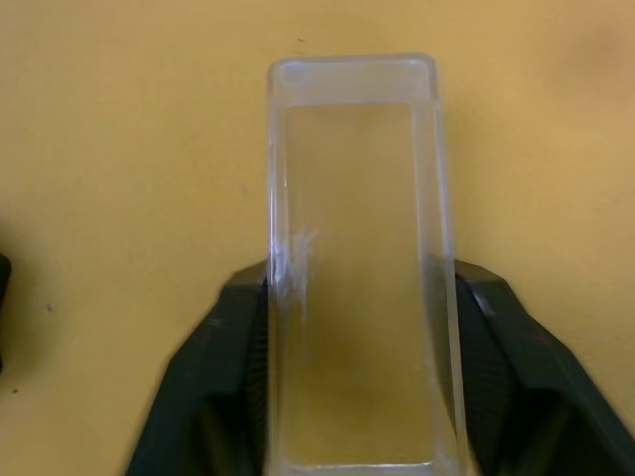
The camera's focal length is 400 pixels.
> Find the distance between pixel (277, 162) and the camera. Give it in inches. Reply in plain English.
Pixel (277, 162) sits 3.8 inches from the camera.
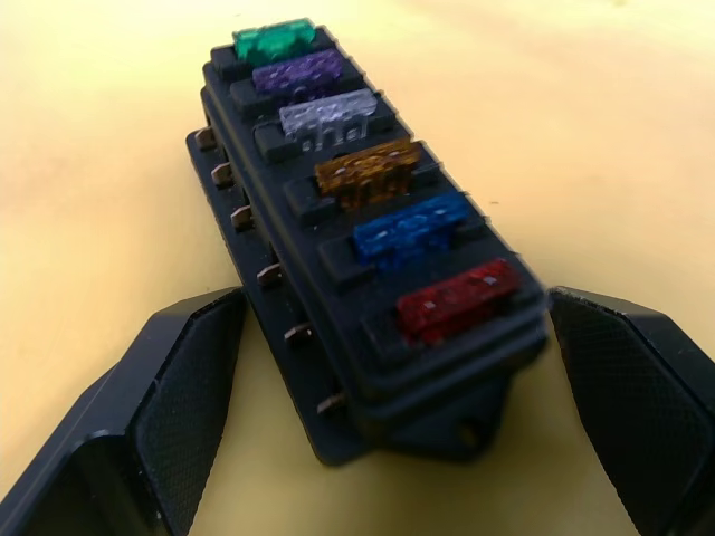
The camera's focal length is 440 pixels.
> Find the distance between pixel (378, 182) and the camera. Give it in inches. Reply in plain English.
Pixel (378, 182) sits 3.5 inches from the camera.
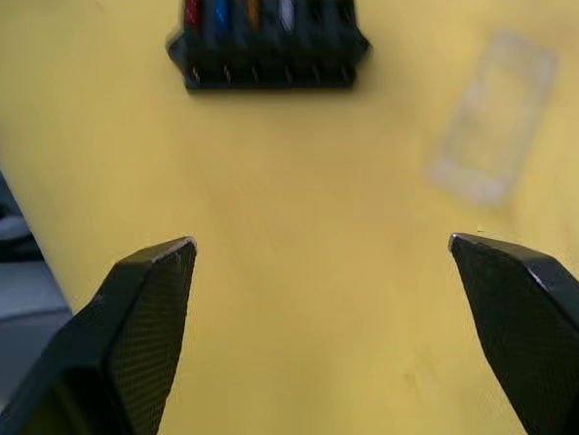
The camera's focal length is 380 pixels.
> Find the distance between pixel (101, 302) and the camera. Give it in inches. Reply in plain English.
Pixel (101, 302) sits 2.6 inches from the camera.
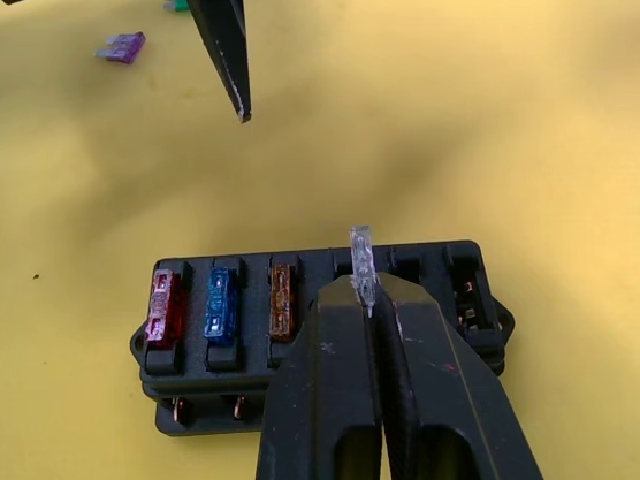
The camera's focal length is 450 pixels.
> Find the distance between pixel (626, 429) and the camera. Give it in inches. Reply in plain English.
Pixel (626, 429) sits 4.7 inches from the camera.
